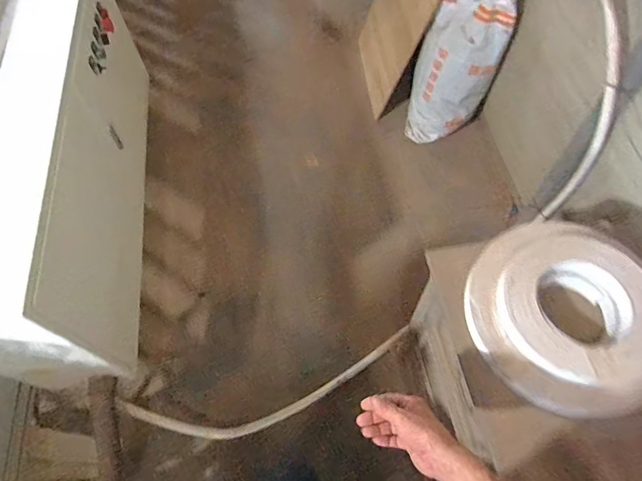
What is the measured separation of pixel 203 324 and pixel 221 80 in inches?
50.51

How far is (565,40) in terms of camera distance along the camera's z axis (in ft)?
4.16

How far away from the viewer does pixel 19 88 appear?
94.9 centimetres

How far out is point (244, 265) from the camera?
1.71m

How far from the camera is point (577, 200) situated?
131.9 cm

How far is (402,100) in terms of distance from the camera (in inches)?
75.41

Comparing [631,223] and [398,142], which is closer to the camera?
[631,223]

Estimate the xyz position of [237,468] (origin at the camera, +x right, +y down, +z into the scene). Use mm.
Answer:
(-271, 737, 1357)

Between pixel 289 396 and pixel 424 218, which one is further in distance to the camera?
pixel 424 218

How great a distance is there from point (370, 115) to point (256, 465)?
151.9 centimetres

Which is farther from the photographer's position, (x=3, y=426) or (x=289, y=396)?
(x=289, y=396)

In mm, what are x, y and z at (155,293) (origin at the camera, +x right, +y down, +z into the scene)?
(-627, 203, 1618)

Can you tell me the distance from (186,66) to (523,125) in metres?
1.68

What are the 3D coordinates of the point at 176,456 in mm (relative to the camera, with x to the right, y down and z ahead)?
(-440, 658, 1280)

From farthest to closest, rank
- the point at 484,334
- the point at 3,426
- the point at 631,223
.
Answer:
the point at 631,223 > the point at 3,426 > the point at 484,334

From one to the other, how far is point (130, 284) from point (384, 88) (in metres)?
1.39

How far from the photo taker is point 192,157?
6.791 feet

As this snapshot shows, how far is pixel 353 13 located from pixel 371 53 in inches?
9.84

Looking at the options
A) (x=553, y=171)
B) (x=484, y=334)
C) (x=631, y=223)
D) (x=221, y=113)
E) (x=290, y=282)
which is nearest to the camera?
(x=484, y=334)

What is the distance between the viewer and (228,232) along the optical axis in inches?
72.02

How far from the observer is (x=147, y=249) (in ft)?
5.77

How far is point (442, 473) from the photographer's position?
51.2 cm

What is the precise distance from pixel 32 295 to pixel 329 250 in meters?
1.19
